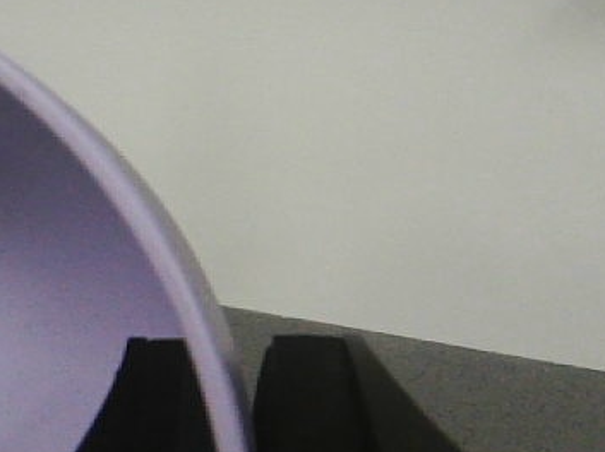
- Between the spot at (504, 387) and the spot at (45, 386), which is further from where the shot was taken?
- the spot at (504, 387)
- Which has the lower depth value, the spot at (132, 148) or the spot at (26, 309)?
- the spot at (26, 309)
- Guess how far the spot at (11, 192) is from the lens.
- 137mm
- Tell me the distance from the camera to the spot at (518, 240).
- 660mm
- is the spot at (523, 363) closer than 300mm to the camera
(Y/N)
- N
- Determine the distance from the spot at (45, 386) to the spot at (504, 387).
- 548mm
